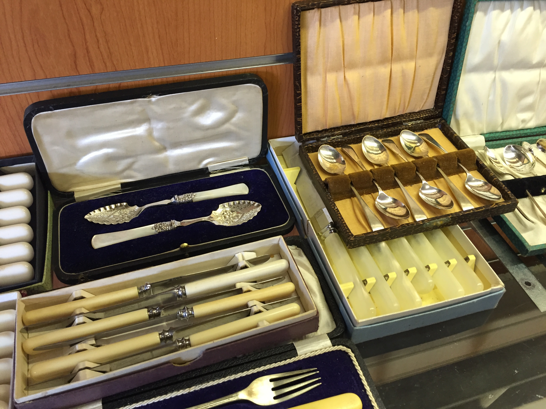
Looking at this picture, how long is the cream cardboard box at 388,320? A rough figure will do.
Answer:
Roughly 21 cm.
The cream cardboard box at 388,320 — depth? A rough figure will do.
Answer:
Roughly 39 cm.
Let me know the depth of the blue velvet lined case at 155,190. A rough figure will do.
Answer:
Roughly 49 cm.
